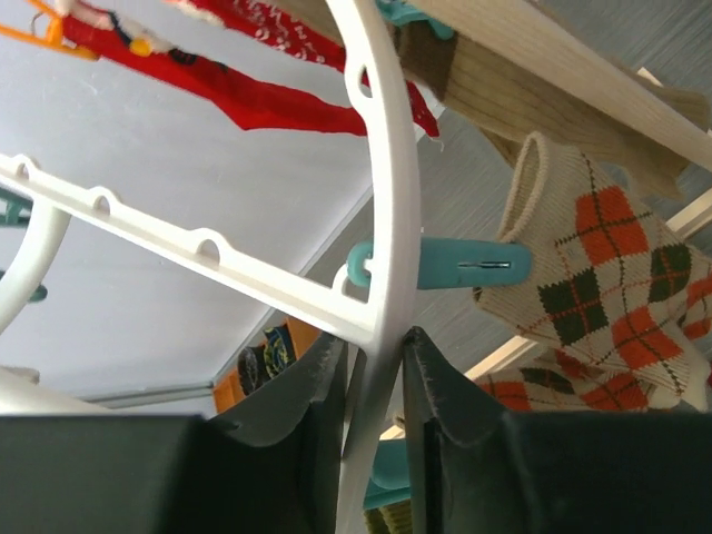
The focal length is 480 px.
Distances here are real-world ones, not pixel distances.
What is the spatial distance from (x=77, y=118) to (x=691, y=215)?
59.1cm

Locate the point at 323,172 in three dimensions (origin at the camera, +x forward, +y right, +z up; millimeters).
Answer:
(689, -46, 133)

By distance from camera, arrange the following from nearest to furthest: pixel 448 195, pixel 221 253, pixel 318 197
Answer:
pixel 221 253, pixel 448 195, pixel 318 197

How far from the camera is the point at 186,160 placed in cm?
59.8

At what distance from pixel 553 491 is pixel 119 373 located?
3.635 feet

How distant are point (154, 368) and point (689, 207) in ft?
3.25

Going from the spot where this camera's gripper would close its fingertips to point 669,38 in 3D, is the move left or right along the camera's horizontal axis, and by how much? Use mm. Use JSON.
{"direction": "right", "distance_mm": 278}

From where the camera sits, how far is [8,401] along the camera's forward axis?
0.18 m

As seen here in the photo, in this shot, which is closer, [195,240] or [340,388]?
[340,388]

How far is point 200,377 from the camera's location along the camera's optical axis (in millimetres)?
1146

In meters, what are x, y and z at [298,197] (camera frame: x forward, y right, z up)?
(0.720, -0.084, 0.103)

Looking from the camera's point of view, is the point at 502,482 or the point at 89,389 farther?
the point at 89,389

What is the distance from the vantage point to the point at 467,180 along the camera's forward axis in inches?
23.27

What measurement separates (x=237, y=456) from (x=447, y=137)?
2.027ft

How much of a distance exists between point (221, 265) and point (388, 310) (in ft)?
0.18

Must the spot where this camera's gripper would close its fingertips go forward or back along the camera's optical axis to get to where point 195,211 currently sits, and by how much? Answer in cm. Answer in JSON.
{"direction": "forward", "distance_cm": 52.8}

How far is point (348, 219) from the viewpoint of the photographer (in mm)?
775

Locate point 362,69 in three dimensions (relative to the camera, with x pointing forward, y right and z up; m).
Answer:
(0.124, 0.002, 0.051)

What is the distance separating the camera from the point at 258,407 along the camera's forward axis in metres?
0.08

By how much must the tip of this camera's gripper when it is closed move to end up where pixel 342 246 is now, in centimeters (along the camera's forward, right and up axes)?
(63.8, -2.7, 5.3)

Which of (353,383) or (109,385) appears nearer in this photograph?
(353,383)

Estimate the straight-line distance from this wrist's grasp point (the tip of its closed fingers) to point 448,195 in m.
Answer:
0.49

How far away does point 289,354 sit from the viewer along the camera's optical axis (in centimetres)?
82.5

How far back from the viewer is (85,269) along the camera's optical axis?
0.71 metres

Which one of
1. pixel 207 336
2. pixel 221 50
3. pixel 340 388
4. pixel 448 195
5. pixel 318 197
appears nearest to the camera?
pixel 340 388

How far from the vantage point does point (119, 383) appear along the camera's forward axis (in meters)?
1.04

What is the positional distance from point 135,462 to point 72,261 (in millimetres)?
755
